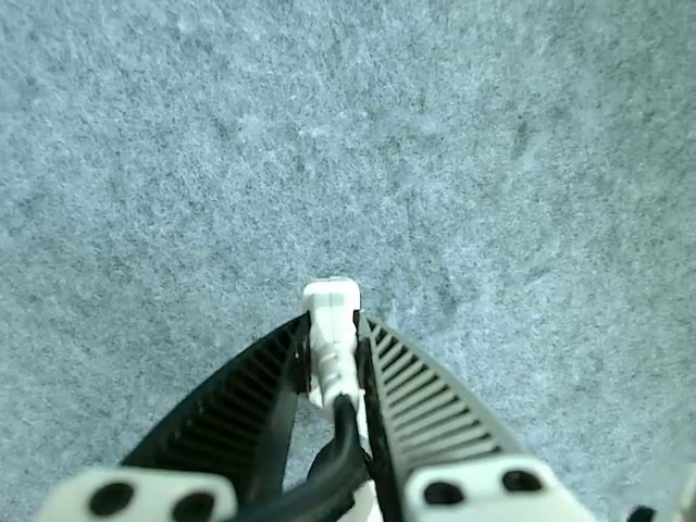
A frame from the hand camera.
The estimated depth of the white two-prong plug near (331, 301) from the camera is 13.7 cm.
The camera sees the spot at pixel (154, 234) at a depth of 18.3 cm.
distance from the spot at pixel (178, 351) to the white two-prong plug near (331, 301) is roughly 9.9 cm
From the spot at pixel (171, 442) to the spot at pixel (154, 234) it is 11.3 cm.
